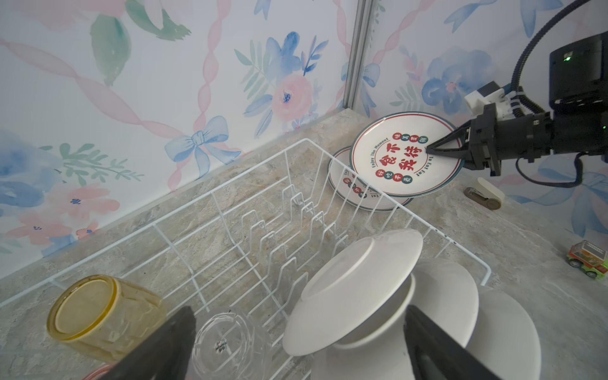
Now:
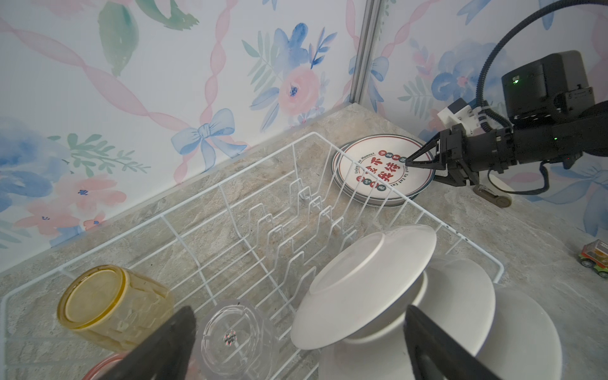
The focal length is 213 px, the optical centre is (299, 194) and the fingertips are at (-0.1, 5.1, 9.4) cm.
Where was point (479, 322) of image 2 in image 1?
[463, 325]
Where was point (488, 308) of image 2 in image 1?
[472, 311]
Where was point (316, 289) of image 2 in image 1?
[309, 295]
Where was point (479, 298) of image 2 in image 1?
[463, 301]
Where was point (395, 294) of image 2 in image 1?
[384, 297]
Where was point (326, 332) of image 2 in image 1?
[318, 336]
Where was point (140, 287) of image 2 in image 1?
[132, 296]
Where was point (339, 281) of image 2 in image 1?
[331, 285]
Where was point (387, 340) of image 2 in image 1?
[377, 343]
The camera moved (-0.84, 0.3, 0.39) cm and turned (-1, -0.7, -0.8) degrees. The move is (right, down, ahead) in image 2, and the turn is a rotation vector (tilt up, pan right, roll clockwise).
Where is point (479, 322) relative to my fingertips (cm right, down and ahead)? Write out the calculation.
Same point in image 1: (463, 325)
Lens distortion: small
With the camera's turn undone = (463, 325) rotated by (1, 0.7, 0.8) degrees = (464, 323)
Disparity in x = 464 - 479 = -15 px
Pixels from centre = 464 - 299 = 165 px
Depth = (focal length * move right - pixels from centre * move ahead) / disparity = (213 * (-0.84) - 165 * 0.39) / (-15) = (-178.92 - 64.35) / (-15) = -243.27 / (-15) = 16.2 cm
Right of the camera ~ 13.8 cm
Down from the camera ~ 9.1 cm
Offset = (right, down, depth) - fingertips = (13.8, 9.1, 16.2) - (-0.1, 5.1, 9.4) = (13.9, 4.0, 6.8) cm
Between the fingers? no
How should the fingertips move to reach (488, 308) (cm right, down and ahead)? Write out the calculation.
Same point in image 1: (472, 311)
Lens distortion: small
With the camera's turn undone = (472, 311) rotated by (1, 0.7, 0.8) degrees = (473, 310)
Disparity in x = 473 - 488 = -15 px
Pixels from centre = 473 - 299 = 174 px
Depth = (focal length * move right - pixels from centre * move ahead) / disparity = (213 * (-0.84) - 174 * 0.39) / (-15) = (-178.92 - 67.86) / (-15) = -246.78 / (-15) = 16.5 cm
Right of the camera ~ 14.7 cm
Down from the camera ~ 8.2 cm
Offset = (right, down, depth) - fingertips = (14.7, 8.2, 16.5) - (-0.1, 5.1, 9.4) = (14.8, 3.1, 7.1) cm
Between the fingers? no
